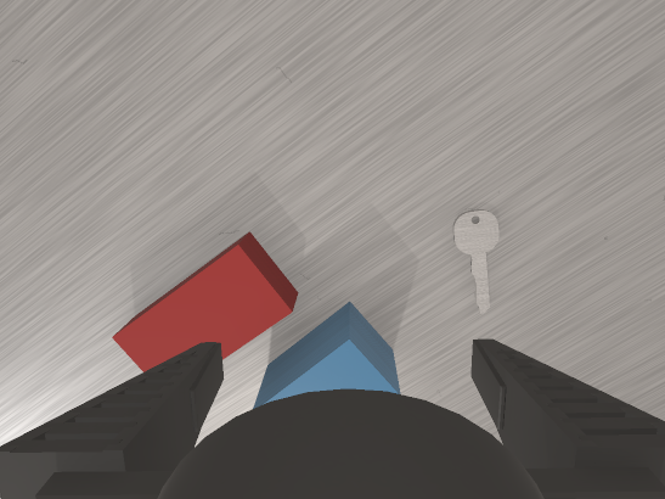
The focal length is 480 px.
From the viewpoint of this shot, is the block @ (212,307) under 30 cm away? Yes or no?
Yes.
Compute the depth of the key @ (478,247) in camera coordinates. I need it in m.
I'd estimate 0.234 m.
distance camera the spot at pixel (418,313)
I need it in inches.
It's about 9.8 in away.
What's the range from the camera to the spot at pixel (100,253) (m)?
Depth: 0.246 m.
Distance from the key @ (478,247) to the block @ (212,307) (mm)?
Roughly 130 mm in a straight line.
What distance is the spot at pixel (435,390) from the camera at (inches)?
Approximately 10.2 in.
